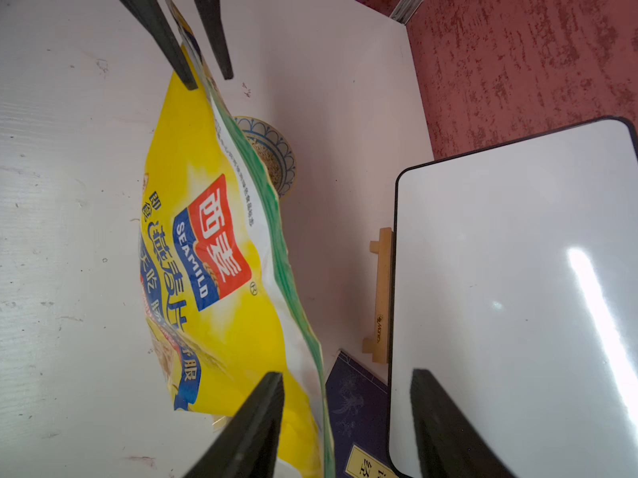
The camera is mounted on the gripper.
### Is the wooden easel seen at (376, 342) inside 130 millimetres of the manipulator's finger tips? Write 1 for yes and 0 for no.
0

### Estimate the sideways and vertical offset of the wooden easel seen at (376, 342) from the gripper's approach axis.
44 millimetres to the right and 213 millimetres down

